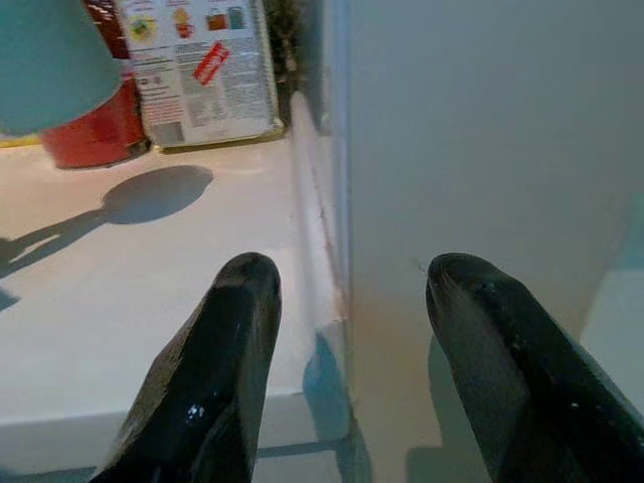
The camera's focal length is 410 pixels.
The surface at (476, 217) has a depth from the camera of 0.127 m.
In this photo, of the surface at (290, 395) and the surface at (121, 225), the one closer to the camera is the surface at (290, 395).
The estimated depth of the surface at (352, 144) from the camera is 0.114 m.
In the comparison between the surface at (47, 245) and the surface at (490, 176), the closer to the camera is the surface at (490, 176).
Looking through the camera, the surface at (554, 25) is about 0.101 m away.
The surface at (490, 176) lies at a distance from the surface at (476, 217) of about 0.014 m.
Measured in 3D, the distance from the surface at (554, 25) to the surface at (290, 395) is 0.152 m.
